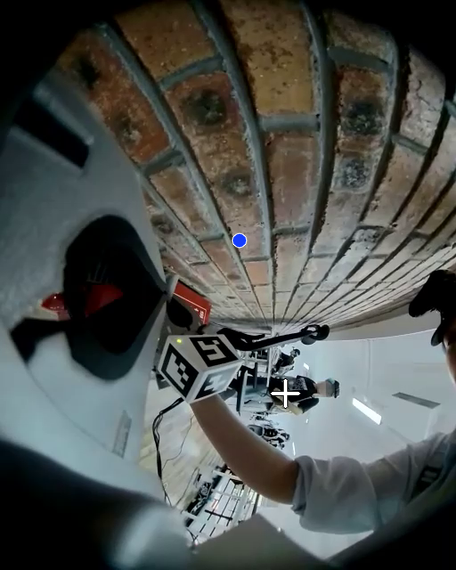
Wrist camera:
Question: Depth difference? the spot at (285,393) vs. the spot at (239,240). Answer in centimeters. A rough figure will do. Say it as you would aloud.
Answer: Ninety-six centimetres.

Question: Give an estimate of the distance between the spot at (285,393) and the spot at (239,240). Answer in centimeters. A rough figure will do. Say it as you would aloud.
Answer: One hundred sixty-four centimetres.

